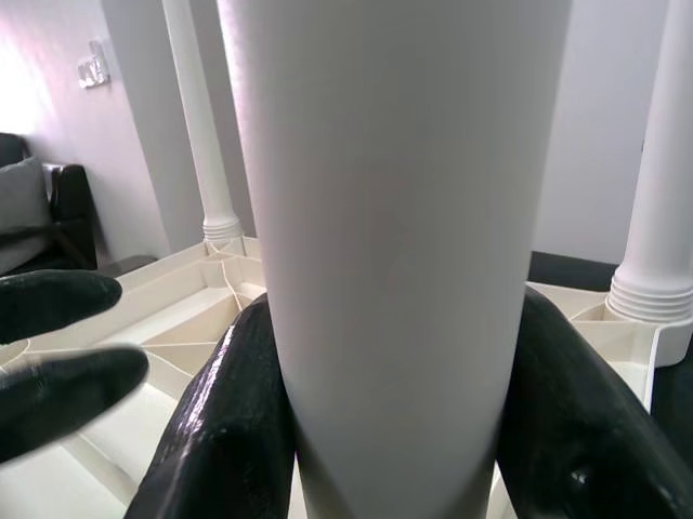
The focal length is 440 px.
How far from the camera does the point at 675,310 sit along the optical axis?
285 mm

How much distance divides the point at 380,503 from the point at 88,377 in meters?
0.11

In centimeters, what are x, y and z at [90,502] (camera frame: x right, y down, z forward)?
(-11.5, 11.1, 19.5)

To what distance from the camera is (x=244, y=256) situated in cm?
52.3

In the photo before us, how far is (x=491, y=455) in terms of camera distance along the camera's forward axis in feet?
0.21

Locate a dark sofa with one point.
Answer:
[73,195]

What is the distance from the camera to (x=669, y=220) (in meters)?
0.29

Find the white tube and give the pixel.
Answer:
(390, 216)

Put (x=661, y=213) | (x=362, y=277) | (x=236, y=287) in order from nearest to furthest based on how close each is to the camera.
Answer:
(x=362, y=277), (x=661, y=213), (x=236, y=287)

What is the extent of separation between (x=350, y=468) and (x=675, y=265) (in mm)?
314

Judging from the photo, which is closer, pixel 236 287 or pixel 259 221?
pixel 259 221

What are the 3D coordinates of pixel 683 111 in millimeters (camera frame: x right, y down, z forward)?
(211, -89, 273)

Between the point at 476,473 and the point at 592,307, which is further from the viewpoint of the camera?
the point at 592,307

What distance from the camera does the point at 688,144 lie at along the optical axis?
0.27 meters

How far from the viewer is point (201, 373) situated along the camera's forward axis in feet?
0.20

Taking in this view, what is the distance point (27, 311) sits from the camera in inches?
5.50

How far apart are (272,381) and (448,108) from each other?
0.04 meters

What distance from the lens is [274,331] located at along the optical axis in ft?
0.21

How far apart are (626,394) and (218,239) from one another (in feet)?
1.76
